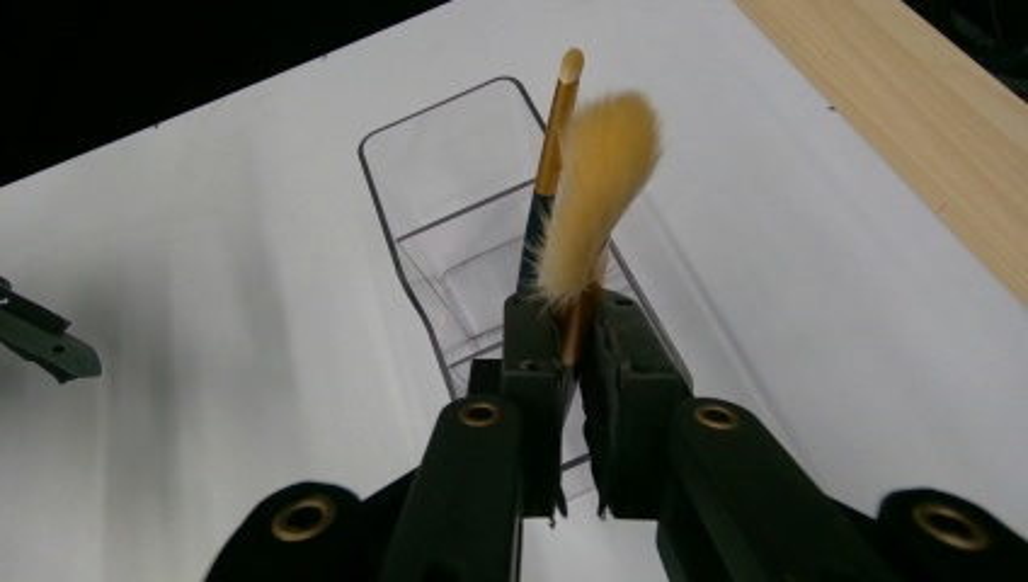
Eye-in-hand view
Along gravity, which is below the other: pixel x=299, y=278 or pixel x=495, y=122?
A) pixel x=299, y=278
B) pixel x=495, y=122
A)
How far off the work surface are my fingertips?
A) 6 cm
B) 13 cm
B)
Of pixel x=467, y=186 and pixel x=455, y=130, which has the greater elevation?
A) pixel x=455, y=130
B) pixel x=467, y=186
A)
